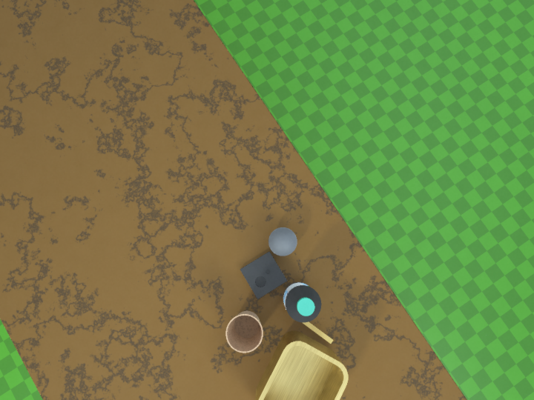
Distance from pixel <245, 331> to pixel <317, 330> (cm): 14.8
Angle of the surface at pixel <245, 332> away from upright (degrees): 90
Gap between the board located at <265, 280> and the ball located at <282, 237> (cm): 0.9
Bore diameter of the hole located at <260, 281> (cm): 2.3
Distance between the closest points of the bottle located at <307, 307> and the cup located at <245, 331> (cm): 5.3
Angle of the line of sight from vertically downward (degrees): 9
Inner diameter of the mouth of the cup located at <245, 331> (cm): 6.4
